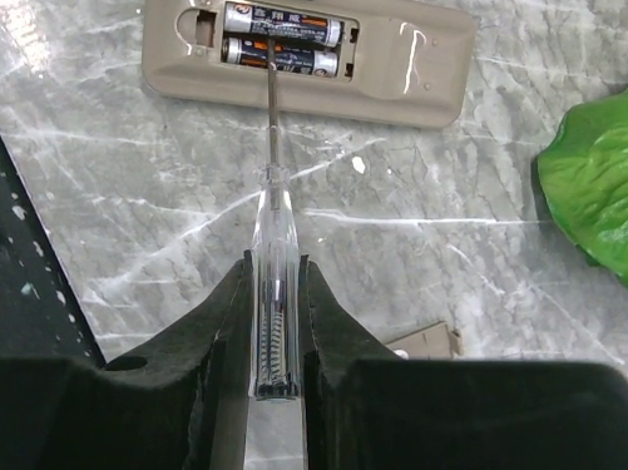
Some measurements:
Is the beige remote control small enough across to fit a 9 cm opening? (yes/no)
yes
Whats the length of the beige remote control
12.8 cm
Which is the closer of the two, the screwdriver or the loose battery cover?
the screwdriver
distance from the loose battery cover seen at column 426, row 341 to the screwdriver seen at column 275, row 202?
14.0 cm
